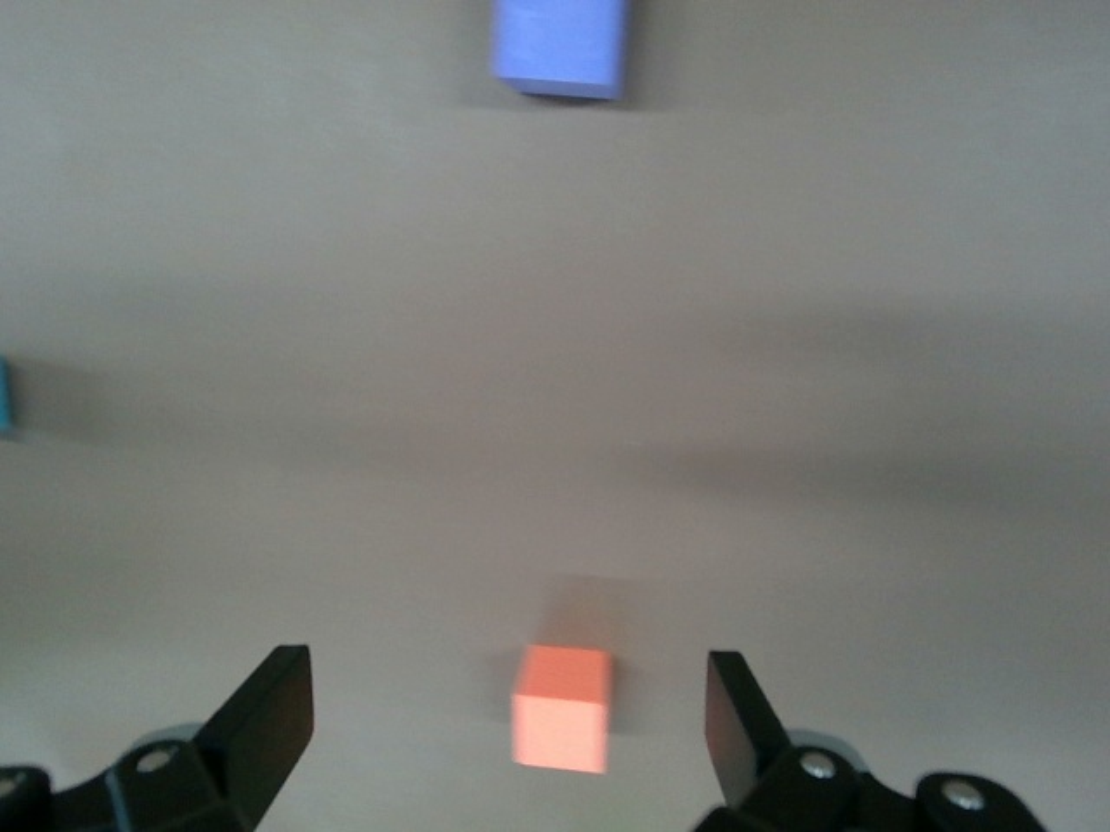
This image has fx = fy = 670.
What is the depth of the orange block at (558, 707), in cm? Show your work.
Physical size ≈ 6.8 cm
Endpoints: (513, 705), (608, 711)
Apparent size = √((608 - 513)² + (711 - 705)²) = 95 px
Depth = focal length × physical size / apparent size = 670 × 6.8 / 95 = 48.0 cm
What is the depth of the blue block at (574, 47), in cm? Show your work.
Physical size ≈ 6.5 cm
Endpoints: (494, 44), (624, 50)
Apparent size = √((624 - 494)² + (50 - 44)²) = 130 px
Depth = focal length × physical size / apparent size = 670 × 6.5 / 130 = 33.5 cm
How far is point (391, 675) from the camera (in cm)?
55.2
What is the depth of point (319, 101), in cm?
41.1
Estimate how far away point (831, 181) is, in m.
0.391
